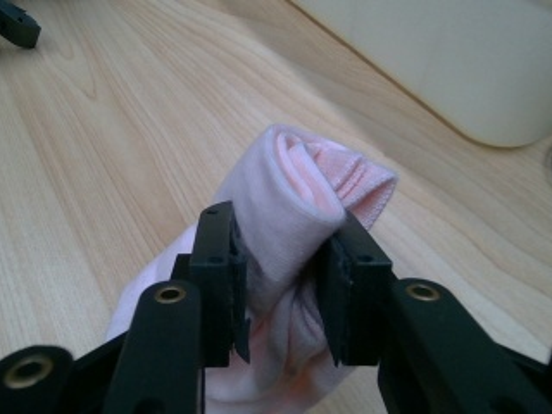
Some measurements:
depth of pixel column 223, row 61 ... 0.24 m
range to pixel column 290, row 326 ... 0.09 m
sensor-to-pixel column 163, row 111 distance ... 0.21 m
closest between pixel column 147, row 232 and pixel column 173, row 152 ... Pixel column 147, row 232
straight-line distance pixel column 163, row 111 to pixel column 290, row 326 ... 0.16 m
camera depth of pixel column 414, row 118 ... 0.21 m
est. distance pixel column 52, row 92 to pixel column 173, row 152 ... 0.10 m
